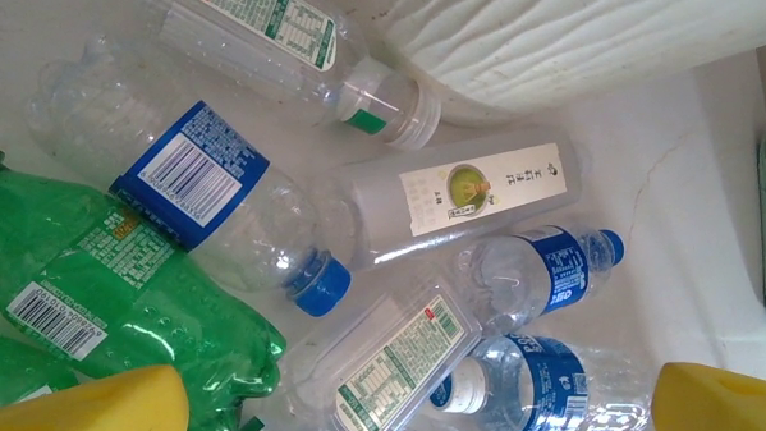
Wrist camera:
### Suppose the robot spins its wrist half a turn around the camera's viewing axis. Would the white label located at <473, 189> then appear right or left of the blue label located at <191, 173>?
left

### To shift the view from the white label located at <473, 189> toward the blue label located at <191, 173>, should the camera pan right or left?
left

### Suppose a half-photo thumbnail must include the green bottle located at <117, 282>. Which half, left or right, should it show?
left

